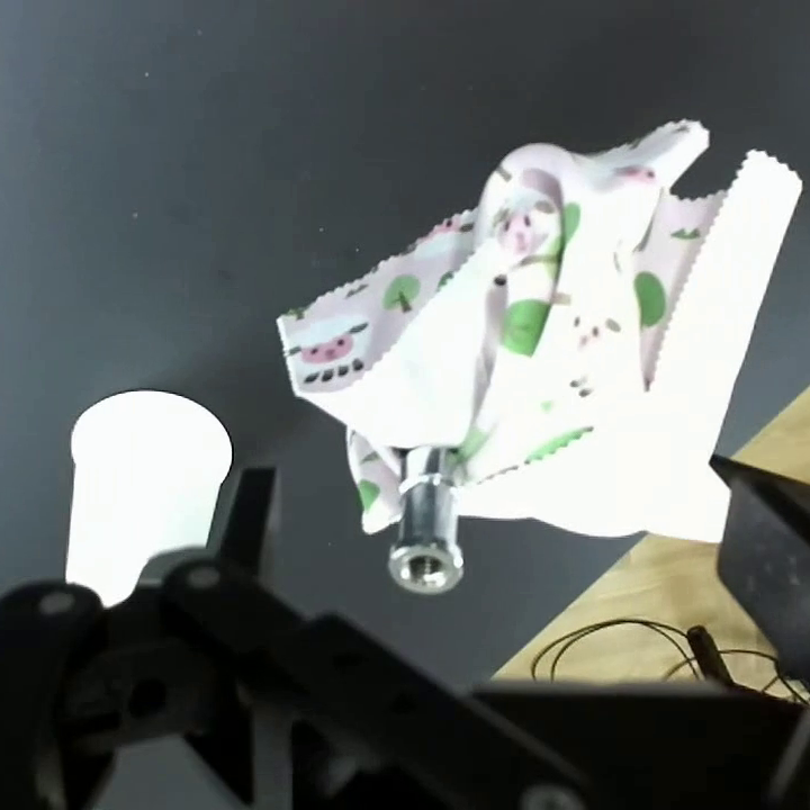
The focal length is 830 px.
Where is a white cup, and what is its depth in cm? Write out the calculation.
Location: (149, 440)
Edges: (72, 495), (215, 501)
Apparent size = √((215 − 72)² + (501 − 495)²) = 143 px
True size ≈ 7.8 cm
Depth = focal length × true size ÷ apparent size = 830 × 7.8 ÷ 143 = 45.3 cm
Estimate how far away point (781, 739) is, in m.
0.089
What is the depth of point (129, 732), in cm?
11.3
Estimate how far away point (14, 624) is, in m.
0.103
